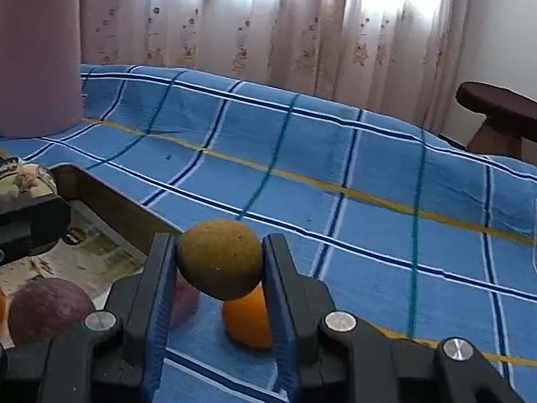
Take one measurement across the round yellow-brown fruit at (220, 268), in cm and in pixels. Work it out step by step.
Physical size ≈ 2.4 cm
Edges: (220, 219), (220, 299)
Apparent size = 299 - 219 = 80 px
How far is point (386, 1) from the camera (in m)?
1.64
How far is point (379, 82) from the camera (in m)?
1.80
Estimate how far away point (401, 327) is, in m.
0.23
